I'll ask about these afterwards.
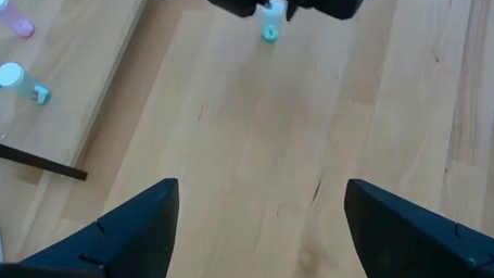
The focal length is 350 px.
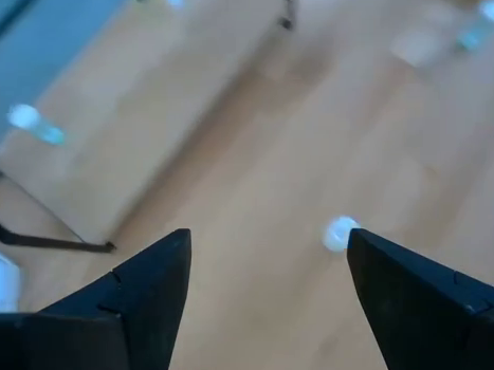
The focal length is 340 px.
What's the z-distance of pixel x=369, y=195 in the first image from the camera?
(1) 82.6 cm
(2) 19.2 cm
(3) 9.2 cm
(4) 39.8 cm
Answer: 3
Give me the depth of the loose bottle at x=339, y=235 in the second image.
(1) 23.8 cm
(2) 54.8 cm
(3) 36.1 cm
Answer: 3
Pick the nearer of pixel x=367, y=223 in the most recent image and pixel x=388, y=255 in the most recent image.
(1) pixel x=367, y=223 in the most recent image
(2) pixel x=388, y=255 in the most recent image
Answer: 2
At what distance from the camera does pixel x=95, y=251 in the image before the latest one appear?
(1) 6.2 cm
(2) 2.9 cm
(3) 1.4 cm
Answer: 1
